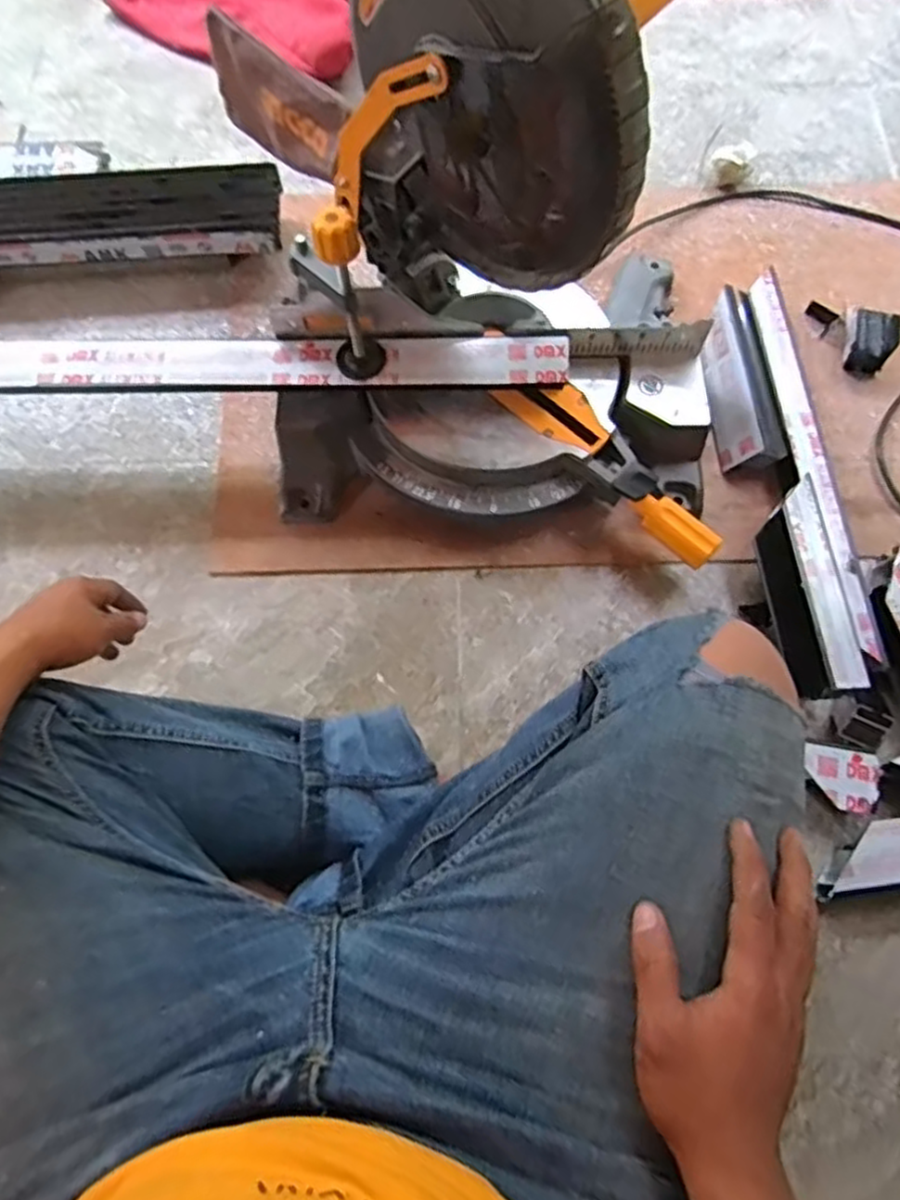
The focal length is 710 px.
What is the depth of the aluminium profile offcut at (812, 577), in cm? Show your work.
Endpoints: (791, 489), (851, 692)
True size ~ 21.0 cm
Apparent size = sqrt((851 - 791)**2 + (692 - 489)**2) = 212 px
Depth = focal length * true size / apparent size = 710 * 21.0 / 212 = 70.3 cm
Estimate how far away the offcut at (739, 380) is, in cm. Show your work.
Endpoints: (722, 290), (764, 470)
True size ~ 21.2 cm
Apparent size = sqrt((764 - 722)**2 + (470 - 290)**2) = 185 px
Depth = focal length * true size / apparent size = 710 * 21.2 / 185 = 81.4 cm
